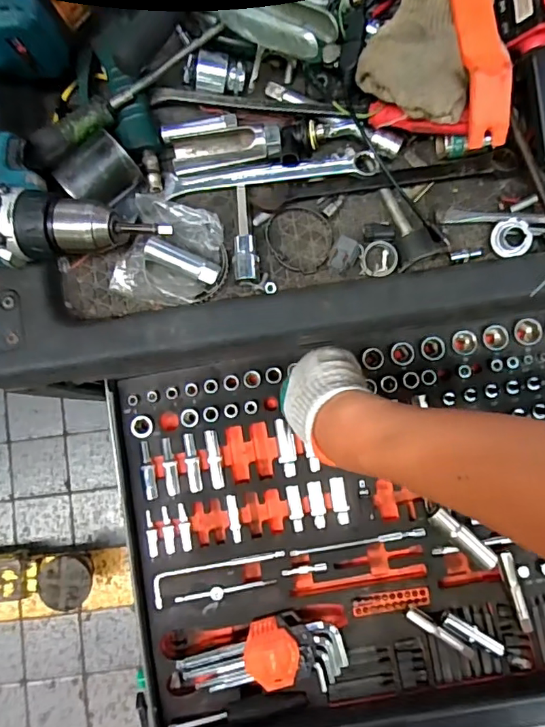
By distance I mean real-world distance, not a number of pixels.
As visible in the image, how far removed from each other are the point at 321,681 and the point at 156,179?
1.691 ft

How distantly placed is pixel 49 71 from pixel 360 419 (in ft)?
1.209

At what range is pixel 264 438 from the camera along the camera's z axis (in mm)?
576

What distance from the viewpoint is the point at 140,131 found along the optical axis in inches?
16.76

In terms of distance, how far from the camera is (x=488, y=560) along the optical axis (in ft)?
1.740

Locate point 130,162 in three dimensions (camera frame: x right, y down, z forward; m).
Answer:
(-0.114, -0.160, 0.406)

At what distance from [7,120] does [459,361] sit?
49.2 centimetres

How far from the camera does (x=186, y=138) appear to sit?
435 mm

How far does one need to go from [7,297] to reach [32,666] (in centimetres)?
124.9

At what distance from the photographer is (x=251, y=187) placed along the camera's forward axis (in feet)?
1.439

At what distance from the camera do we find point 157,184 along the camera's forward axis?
1.412ft

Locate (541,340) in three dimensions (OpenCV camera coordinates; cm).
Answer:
(29.9, -2.5, 56.3)

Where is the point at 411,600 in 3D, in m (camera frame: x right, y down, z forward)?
(0.148, 0.253, 0.542)

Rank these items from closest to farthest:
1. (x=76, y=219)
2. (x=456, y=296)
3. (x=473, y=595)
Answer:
(x=76, y=219), (x=456, y=296), (x=473, y=595)

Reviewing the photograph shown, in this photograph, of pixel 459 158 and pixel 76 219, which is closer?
pixel 76 219

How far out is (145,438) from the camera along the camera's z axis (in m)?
0.570

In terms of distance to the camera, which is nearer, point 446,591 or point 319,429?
point 319,429

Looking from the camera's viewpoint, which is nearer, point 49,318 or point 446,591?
point 49,318

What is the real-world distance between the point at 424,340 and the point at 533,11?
30.4 cm

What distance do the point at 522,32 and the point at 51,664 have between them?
5.015ft

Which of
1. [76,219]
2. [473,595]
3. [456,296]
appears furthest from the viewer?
[473,595]

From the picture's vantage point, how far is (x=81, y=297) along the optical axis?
0.436 meters

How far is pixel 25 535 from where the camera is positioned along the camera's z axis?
1329 millimetres
